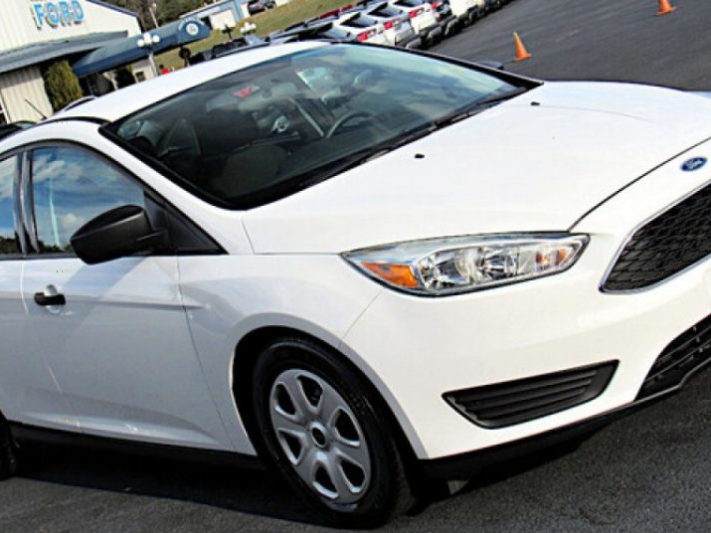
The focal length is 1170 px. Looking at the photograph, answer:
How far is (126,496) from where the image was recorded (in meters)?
5.52

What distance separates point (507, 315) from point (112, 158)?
1980 mm

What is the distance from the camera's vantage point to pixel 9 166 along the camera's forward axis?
222 inches

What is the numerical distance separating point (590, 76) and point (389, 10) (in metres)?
18.1

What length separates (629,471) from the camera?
162 inches

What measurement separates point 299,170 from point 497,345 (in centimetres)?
129

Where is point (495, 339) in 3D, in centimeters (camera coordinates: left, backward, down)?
(-44, -370, 23)

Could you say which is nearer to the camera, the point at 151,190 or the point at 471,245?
the point at 471,245

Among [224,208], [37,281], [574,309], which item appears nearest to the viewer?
[574,309]

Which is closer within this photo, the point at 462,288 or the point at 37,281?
the point at 462,288

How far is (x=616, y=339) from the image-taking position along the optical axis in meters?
3.72

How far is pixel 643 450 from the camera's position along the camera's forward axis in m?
4.26

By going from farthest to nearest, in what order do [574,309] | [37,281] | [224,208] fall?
[37,281] > [224,208] > [574,309]

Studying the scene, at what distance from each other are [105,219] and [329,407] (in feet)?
3.74

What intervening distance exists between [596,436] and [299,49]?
248 cm

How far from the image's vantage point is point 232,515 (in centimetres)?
486

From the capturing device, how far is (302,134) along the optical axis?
4875 mm

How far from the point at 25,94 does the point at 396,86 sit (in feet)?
173

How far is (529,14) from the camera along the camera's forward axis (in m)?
35.3

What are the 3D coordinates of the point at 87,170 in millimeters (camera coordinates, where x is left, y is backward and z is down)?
(1159, -5033, -414)

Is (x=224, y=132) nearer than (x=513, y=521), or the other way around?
(x=513, y=521)

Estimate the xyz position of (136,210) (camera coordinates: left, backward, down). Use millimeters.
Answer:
(842, -4489, -216)

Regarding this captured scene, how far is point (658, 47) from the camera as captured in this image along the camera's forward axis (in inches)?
650
